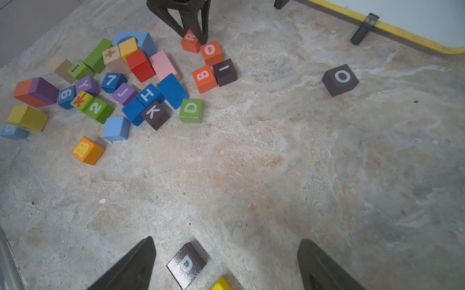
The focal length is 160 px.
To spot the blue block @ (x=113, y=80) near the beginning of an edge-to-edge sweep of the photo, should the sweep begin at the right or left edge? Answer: left
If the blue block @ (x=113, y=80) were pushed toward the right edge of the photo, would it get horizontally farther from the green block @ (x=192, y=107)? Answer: no
